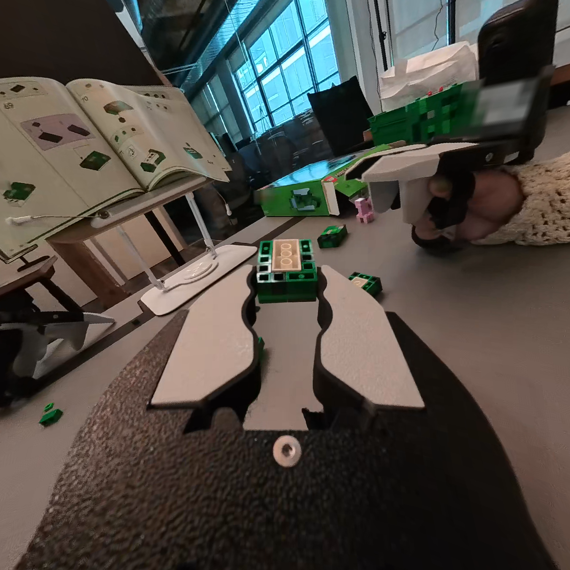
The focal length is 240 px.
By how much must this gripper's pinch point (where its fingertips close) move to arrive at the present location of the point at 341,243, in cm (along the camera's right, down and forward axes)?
(9.0, -5.6, 23.6)

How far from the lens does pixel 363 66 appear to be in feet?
11.29

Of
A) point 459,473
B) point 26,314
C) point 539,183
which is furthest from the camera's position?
point 26,314

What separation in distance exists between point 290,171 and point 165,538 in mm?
4020

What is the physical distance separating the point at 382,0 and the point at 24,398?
4.99 meters

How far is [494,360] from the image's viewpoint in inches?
6.14

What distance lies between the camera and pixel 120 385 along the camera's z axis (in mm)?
66

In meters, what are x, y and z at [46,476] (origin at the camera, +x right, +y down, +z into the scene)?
(-0.205, 0.165, 0.206)

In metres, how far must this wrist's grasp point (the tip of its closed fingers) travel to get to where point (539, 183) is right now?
0.25

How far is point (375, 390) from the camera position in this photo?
65mm

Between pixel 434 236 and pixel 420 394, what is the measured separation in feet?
0.81

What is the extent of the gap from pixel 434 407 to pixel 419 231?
0.25 meters

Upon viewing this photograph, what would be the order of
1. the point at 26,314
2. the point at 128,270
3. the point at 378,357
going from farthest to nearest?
the point at 128,270 > the point at 26,314 > the point at 378,357

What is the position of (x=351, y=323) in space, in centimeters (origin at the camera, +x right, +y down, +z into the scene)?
(2.4, 1.4, 8.8)

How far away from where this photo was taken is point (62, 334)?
1.224 feet

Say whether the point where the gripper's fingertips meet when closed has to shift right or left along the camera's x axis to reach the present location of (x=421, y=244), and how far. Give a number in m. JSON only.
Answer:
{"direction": "right", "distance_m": 0.157}

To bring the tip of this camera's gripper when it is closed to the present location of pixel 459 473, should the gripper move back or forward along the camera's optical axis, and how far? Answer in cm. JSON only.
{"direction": "back", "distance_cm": 9.4}

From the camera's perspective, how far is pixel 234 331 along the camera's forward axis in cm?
8.4

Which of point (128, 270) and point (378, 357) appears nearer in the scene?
point (378, 357)

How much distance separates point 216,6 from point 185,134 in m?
5.21

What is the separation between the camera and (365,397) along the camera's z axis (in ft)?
0.21

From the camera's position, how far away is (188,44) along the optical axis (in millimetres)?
4368

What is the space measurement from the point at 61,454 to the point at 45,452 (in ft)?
0.09

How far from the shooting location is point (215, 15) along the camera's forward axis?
12.424 feet

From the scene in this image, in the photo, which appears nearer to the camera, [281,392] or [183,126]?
[281,392]

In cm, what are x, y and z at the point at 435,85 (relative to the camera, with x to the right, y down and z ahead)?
(30.5, -40.5, 48.6)

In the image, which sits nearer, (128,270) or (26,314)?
(26,314)
